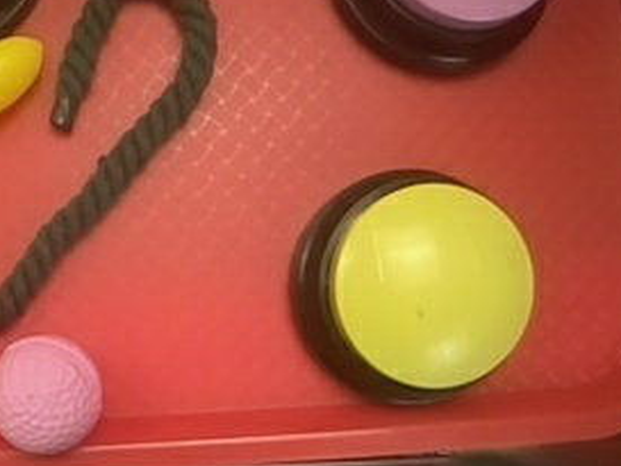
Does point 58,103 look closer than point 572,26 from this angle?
Yes

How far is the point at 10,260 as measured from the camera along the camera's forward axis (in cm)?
27.2

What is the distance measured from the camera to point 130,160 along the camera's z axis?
28.4 centimetres

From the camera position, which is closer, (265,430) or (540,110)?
(265,430)

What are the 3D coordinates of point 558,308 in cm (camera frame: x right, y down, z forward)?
(10.0, 3.0, 32.5)

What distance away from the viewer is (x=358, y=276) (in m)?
0.271

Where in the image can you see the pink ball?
(46, 392)

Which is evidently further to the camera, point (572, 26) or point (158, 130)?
point (572, 26)

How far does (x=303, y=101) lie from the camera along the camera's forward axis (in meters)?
0.308

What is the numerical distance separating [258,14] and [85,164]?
0.092 metres

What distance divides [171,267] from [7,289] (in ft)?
0.207

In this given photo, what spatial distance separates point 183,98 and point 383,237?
0.306ft

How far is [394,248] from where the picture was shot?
0.899ft

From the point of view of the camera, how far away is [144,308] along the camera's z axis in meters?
0.283

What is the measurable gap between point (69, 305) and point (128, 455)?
6.1cm

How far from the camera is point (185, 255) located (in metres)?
0.289

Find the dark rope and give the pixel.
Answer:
(110, 164)

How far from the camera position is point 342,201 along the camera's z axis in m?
0.293

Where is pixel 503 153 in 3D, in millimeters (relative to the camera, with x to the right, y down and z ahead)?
(77, -32, 327)

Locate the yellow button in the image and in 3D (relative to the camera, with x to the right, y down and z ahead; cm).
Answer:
[433, 285], at (4.3, 1.8, 27.4)
